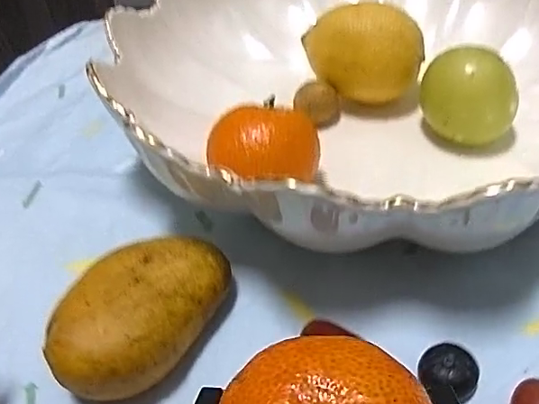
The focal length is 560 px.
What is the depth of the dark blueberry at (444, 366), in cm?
18.7
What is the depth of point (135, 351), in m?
0.17
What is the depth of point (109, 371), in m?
0.17
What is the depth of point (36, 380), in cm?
19.2
